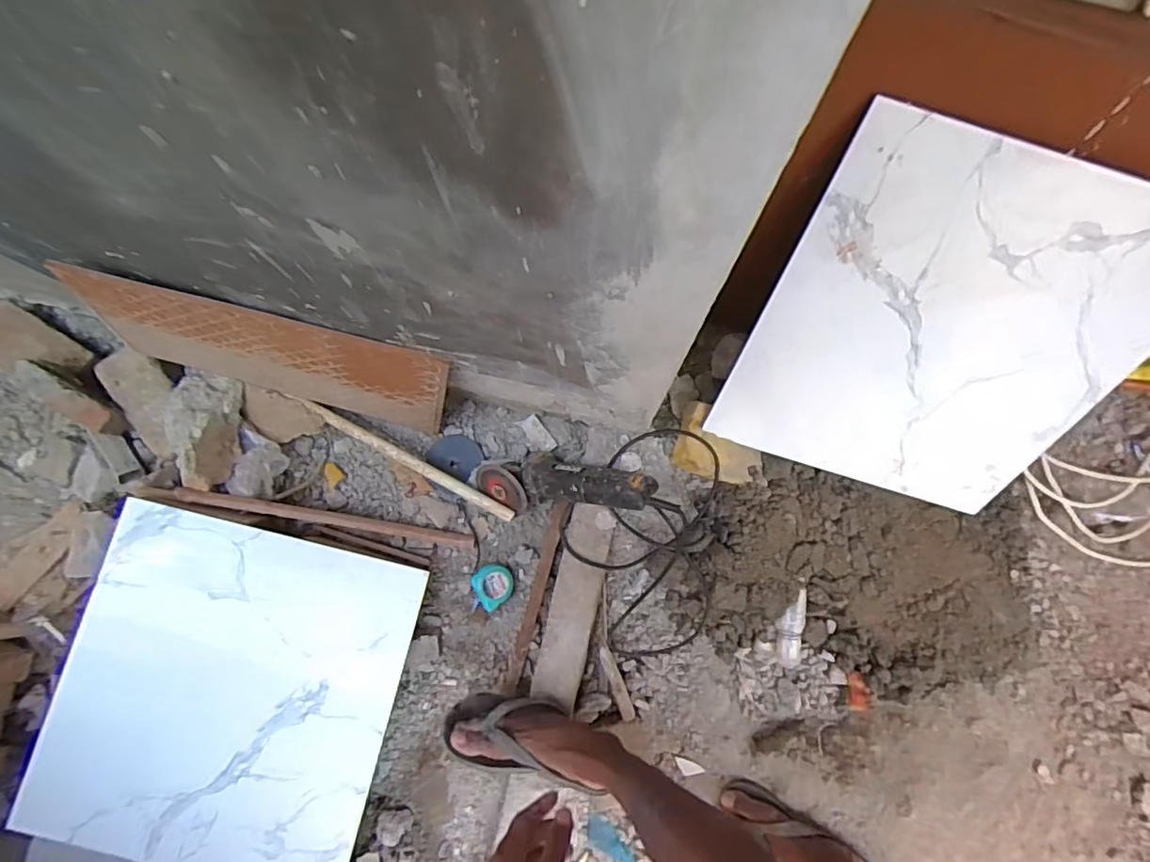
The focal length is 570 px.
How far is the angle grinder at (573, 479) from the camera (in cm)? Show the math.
Opposite edges: (472, 485), (654, 479)
Actual span ≈ 28.2 cm
Span in the image = sqrt((654 - 472)^2 + (485 - 479)^2) = 182 px
Distance from the camera = focal length * actual span / span in the image = 570 * 28.2 / 182 = 88.3 cm
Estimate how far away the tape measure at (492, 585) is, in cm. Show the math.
Opposite edges: (491, 563), (491, 613)
Actual span ≈ 8.6 cm
Span in the image = 613 - 563 = 50 px
Distance from the camera = focal length * actual span / span in the image = 570 * 8.6 / 50 = 98.0 cm
